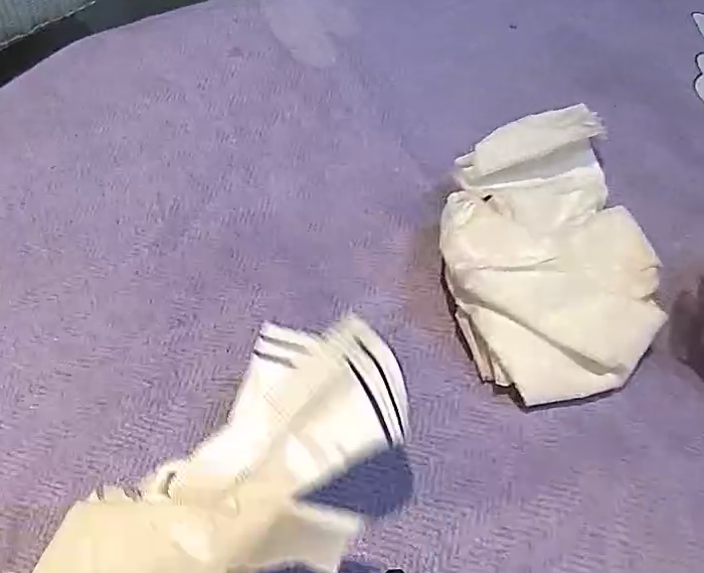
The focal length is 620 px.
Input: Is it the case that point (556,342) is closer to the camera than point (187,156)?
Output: Yes.
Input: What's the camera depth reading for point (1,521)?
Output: ~12.3 cm.
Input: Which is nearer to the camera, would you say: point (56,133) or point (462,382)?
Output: Point (462,382).
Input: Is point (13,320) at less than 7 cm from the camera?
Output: No.
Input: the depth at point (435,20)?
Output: ~24.6 cm.
